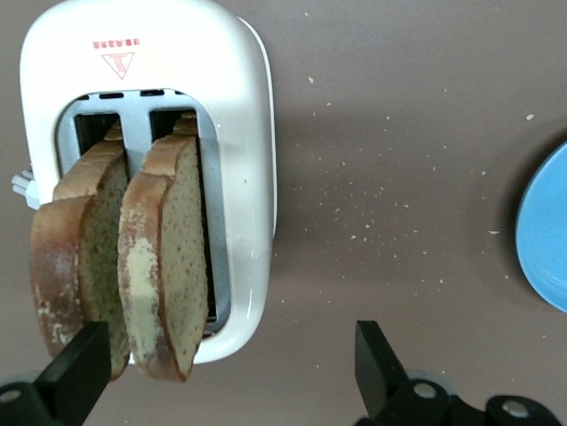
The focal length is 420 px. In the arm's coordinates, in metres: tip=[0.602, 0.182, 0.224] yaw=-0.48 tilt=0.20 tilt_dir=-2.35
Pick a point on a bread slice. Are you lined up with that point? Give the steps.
Bread slice: pixel (162, 265)
Spot straight below the gripper: (250, 246)
Gap right in the image ~ -0.028 m
Gap up in the image ~ 0.025 m (measured in the arm's xy plane; from this camera angle, the point appears below the landing spot)
Image right, in the arm's axes = (cos(yaw), sin(yaw)) = (cos(-0.48), sin(-0.48)) = (0.887, -0.462)
Image up, in the arm's axes = (-sin(yaw), cos(yaw)) = (0.462, 0.887)
Move = gap right * image right + gap up * image up = -0.028 * (0.887, -0.462) + 0.025 * (0.462, 0.887) = (-0.013, 0.035) m
Target = tip + move = (0.602, 0.182) + (-0.013, 0.035) = (0.589, 0.217) m
Distance to move = sqrt((-0.013)**2 + 0.035**2) = 0.037 m
Lined up (within 0.02 m)? 0.037 >= 0.02, so no
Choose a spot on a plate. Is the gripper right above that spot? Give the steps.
Plate: pixel (558, 221)
Spot straight below the gripper: (250, 246)
Gap right in the image ~ 0.270 m
Gap up in the image ~ -0.047 m (measured in the arm's xy plane; from this camera angle, the point appears above the landing spot)
Image right, in the arm's axes = (cos(yaw), sin(yaw)) = (cos(-0.48), sin(-0.48)) = (0.887, -0.462)
Image up, in the arm's axes = (-sin(yaw), cos(yaw)) = (0.462, 0.887)
Move = gap right * image right + gap up * image up = 0.270 * (0.887, -0.462) + (-0.047) * (0.462, 0.887) = (0.218, -0.166) m
Target = tip + move = (0.602, 0.182) + (0.218, -0.166) = (0.820, 0.016) m
Distance to move = sqrt(0.218**2 + (-0.166)**2) = 0.274 m
Lined up (within 0.02 m)? 0.274 >= 0.02, so no
